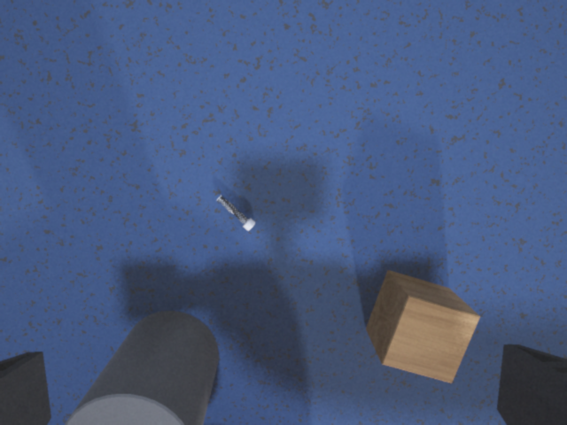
Estimate how far from the lens the cylinder at (154, 375) is. ~0.178 m
Find the real distance, not the image one, between the bolt at (236, 213) and the spot at (365, 10). ~0.123 m
Guess how far the spot at (369, 323) is from the lens. ~0.239 m
Find the distance between the cylinder at (154, 375) and the block at (420, 327). ~0.125 m
distance from the spot at (302, 306) to the spot at (245, 211)? ~0.065 m
So how far away from us is the spot at (67, 355) in this picture? ~0.244 m
